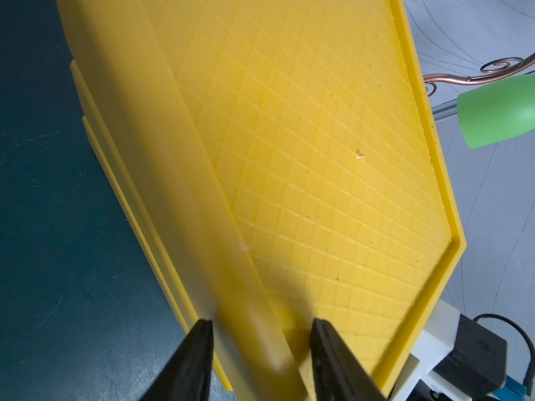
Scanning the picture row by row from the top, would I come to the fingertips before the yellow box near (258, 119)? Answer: No.
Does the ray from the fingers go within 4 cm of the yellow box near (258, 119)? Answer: No
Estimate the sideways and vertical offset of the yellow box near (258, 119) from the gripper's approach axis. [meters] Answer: Go 0.002 m left and 0.075 m up.
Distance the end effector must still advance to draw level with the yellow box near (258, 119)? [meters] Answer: Around 0.023 m forward.
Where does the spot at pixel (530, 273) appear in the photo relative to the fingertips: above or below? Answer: The spot at pixel (530, 273) appears above the fingertips in the photo.
